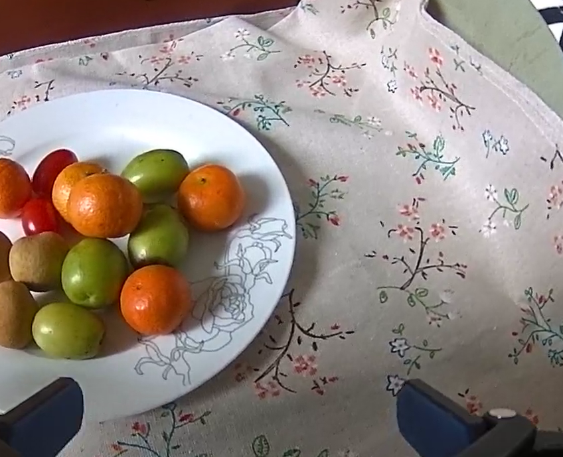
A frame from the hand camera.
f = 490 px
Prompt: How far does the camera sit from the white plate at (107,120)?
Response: 28.0 cm or so.

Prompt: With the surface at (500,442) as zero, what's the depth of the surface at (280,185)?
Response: The surface at (280,185) is farther by 17.9 cm.

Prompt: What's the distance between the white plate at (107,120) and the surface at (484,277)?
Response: Around 23.4 cm.

